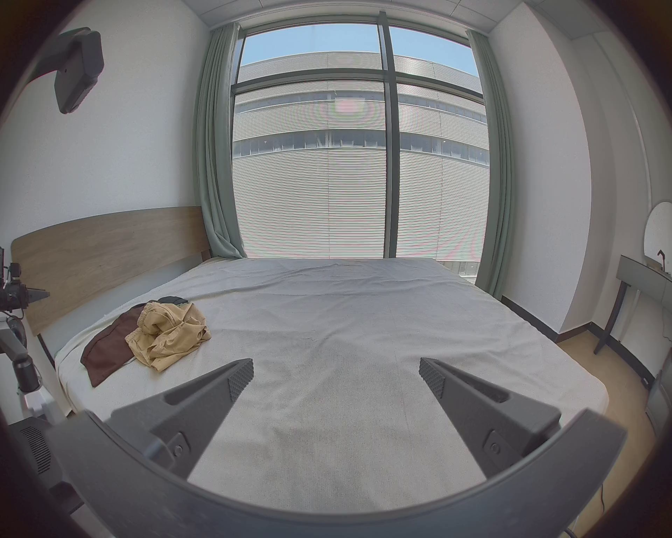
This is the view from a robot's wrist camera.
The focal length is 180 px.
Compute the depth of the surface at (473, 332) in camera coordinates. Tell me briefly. Along the camera's viewing axis, the surface at (473, 332) is 496 millimeters out.
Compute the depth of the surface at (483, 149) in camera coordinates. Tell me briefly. Along the camera's viewing axis, the surface at (483, 149) is 1156 millimeters out.
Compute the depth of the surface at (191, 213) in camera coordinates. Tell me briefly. Along the camera's viewing axis, the surface at (191, 213) is 1209 millimeters out.
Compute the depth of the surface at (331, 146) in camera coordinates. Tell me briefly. Along the camera's viewing axis, the surface at (331, 146) is 1306 millimeters out.
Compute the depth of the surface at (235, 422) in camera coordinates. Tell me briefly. Along the camera's viewing axis, the surface at (235, 422) is 258 millimeters out.
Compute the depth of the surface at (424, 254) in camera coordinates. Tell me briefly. Along the camera's viewing axis, the surface at (424, 254) is 1461 millimeters out.
